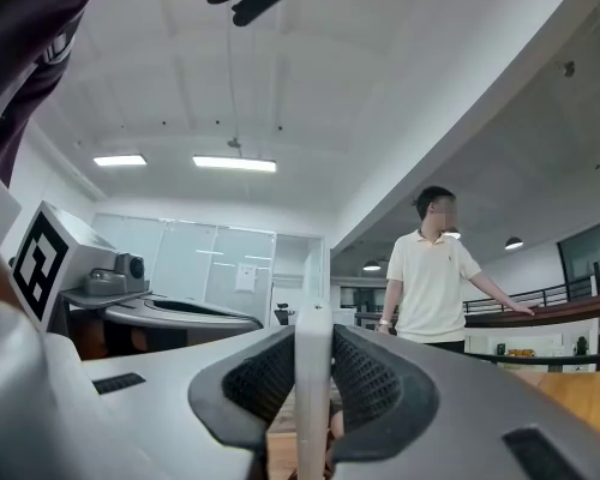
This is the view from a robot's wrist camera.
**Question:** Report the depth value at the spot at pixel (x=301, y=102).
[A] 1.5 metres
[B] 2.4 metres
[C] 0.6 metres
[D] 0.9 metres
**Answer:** [B] 2.4 metres

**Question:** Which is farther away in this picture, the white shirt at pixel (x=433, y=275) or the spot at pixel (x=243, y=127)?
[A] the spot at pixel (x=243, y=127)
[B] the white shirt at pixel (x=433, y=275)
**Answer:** [A] the spot at pixel (x=243, y=127)

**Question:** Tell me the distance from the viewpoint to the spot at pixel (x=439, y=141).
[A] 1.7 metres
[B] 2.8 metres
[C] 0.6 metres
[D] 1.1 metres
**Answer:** [D] 1.1 metres

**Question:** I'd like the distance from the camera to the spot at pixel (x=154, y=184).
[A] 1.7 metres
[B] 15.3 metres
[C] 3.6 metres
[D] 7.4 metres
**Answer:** [C] 3.6 metres

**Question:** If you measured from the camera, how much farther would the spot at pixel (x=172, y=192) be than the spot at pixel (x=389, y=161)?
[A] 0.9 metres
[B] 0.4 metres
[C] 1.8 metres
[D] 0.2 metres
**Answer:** [C] 1.8 metres

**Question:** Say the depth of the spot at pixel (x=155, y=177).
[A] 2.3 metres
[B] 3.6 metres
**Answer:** [B] 3.6 metres

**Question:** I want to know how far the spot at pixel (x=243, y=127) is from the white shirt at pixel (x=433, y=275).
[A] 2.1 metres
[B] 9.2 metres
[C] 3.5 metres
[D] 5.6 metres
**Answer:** [C] 3.5 metres

